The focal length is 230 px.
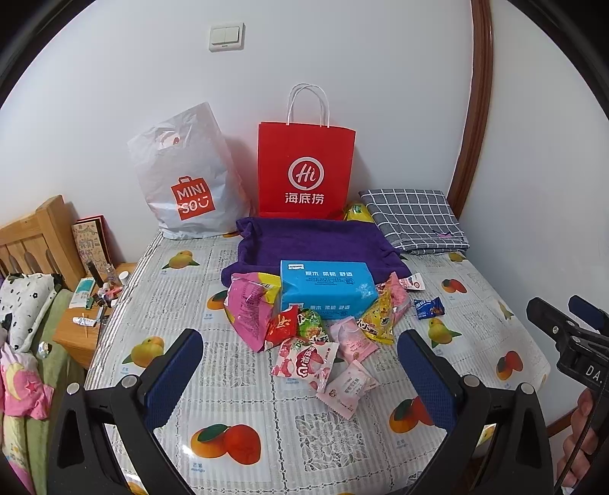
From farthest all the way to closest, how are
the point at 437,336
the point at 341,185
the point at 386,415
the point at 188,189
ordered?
the point at 341,185 > the point at 188,189 > the point at 437,336 > the point at 386,415

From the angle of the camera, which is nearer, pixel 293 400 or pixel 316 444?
pixel 316 444

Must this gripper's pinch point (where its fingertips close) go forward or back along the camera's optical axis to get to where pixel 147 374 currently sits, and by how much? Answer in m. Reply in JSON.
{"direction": "back", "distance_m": 0.065}

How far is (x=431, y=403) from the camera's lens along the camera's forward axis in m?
0.069

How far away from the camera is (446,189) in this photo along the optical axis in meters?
0.715

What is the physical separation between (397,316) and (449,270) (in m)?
0.291

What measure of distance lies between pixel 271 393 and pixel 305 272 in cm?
19.5

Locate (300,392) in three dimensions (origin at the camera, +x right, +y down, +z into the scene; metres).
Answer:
(0.001, 0.165, 0.270)

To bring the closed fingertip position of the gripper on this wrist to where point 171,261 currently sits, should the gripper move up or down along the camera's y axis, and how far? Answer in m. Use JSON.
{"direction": "up", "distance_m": 0.041}

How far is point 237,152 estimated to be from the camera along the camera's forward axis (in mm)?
565

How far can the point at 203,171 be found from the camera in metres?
0.441

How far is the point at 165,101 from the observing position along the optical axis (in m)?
0.431

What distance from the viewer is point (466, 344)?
334mm

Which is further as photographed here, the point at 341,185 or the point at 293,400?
the point at 341,185

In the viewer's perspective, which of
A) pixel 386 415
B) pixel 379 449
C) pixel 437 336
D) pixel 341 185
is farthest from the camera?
pixel 341 185

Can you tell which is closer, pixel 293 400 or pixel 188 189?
pixel 293 400

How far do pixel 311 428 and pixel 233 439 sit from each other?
0.093 meters

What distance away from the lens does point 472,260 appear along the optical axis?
684 mm

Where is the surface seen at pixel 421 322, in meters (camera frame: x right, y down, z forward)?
(0.224, 0.107, 0.381)

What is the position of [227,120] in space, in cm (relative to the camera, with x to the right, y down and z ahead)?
(-18.9, -37.5, 50.4)

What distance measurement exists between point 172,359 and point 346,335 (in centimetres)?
28.7

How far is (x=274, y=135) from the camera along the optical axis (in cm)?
46.1

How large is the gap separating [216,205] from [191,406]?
0.417 metres

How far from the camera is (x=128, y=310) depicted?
0.341 m

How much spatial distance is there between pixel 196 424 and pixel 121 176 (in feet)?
2.317

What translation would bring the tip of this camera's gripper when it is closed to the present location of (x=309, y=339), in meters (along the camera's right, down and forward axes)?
(0.013, 0.066, 0.176)

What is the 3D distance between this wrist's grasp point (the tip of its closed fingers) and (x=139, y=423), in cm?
9.9
